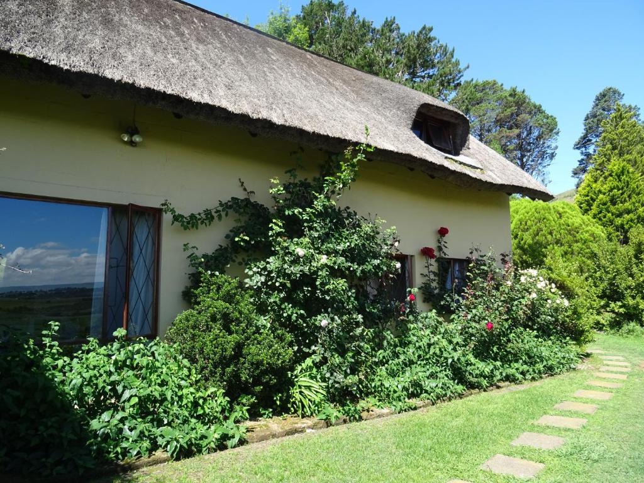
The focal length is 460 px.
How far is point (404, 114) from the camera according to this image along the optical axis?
8.02 meters

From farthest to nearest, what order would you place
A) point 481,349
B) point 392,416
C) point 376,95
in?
point 376,95 > point 481,349 > point 392,416

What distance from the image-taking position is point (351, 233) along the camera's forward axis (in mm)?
5992

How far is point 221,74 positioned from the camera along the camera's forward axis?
5480 millimetres

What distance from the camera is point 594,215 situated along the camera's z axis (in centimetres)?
1773

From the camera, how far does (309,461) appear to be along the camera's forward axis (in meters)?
3.48

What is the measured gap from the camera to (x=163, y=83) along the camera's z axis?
4.54m

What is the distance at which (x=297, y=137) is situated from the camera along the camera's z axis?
18.3ft

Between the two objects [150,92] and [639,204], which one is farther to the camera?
[639,204]

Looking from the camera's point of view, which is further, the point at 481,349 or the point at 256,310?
the point at 481,349

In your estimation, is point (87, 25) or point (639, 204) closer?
point (87, 25)

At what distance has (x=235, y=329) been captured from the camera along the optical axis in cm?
439

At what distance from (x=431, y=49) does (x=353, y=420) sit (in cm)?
2233

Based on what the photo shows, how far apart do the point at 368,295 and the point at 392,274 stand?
0.57 meters

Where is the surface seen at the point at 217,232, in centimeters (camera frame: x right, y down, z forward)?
(-124, -11, 548)

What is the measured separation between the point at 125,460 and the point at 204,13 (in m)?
6.70

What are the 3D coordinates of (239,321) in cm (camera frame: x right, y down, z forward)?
(-80, 78, 451)

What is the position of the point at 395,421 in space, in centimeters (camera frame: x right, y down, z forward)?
(73, 179, 461)

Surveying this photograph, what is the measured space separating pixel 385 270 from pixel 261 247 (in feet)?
5.53

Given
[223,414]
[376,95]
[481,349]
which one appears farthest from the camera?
[376,95]

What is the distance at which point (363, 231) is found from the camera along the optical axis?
607 cm

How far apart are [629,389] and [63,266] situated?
6933mm

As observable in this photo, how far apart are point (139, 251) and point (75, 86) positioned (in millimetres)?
1716
